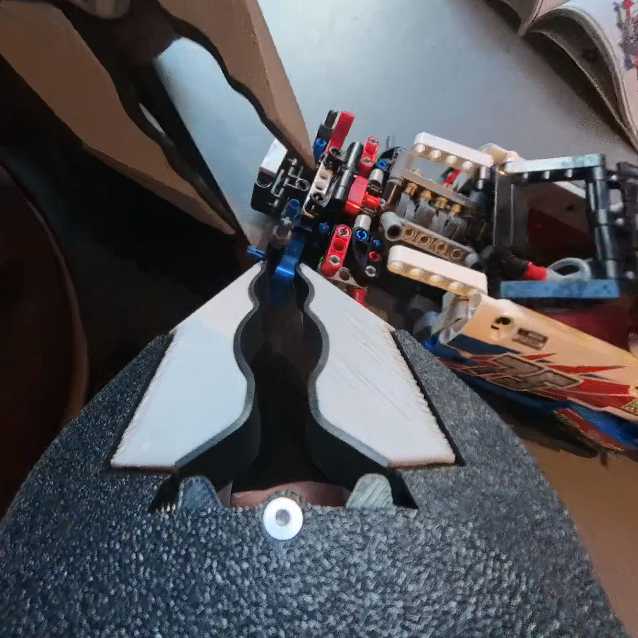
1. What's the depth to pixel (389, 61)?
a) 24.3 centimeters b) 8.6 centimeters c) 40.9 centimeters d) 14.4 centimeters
a
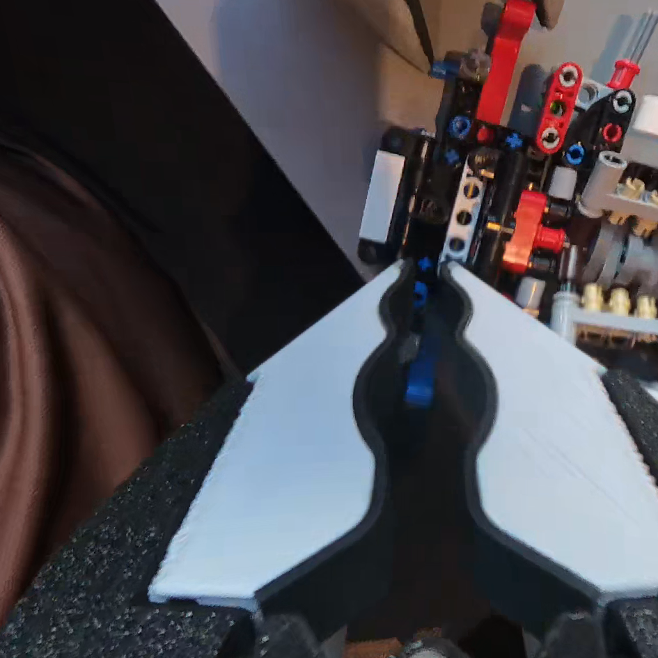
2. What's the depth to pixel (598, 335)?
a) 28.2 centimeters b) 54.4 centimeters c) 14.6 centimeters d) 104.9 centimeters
c
